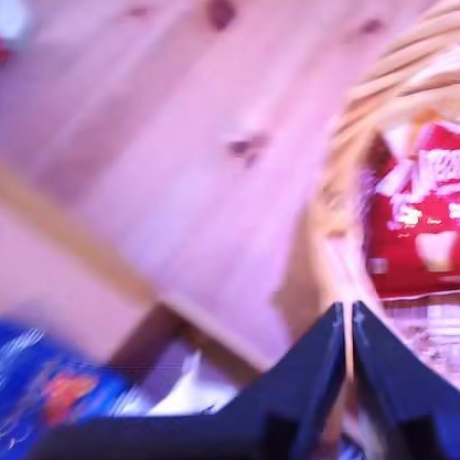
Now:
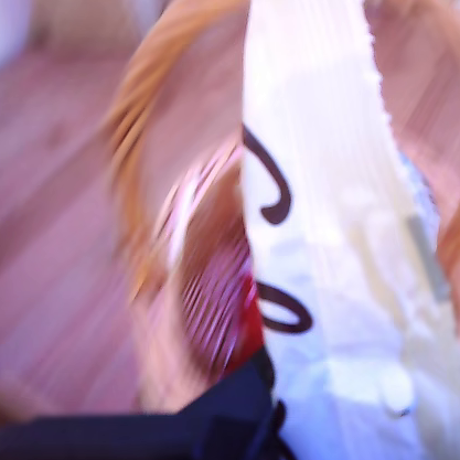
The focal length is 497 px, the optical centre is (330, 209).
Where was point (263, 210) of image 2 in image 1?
moved
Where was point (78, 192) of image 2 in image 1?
[174, 54]
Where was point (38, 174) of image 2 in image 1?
[125, 27]
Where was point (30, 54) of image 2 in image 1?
out of view
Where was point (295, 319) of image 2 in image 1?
moved
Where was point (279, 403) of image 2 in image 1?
on the gripper
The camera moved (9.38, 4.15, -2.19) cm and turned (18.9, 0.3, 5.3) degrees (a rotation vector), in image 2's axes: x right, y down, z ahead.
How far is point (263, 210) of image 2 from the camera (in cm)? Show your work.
In image 1: it moved, so can't triangulate
Depth by eye ~ 7.6 cm
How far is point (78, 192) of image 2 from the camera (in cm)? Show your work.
In image 1: (174, 54)
Lens distortion: small
Corrected for the turn = (174, 54) rotated by (-18.9, -0.3, -5.3) degrees = (172, 237)
Shift in x = 172 - 78 = 94 px
Pixels from centre = 172 - 330 = -158 px
Depth = (focal length * move right - pixels from centre * move ahead) / shift = (497 * 9.38 - (-158) * (-2.19)) / 94 = (4661.86 - 346.02) / 94 = 4315.84 / 94 = 45.9 cm
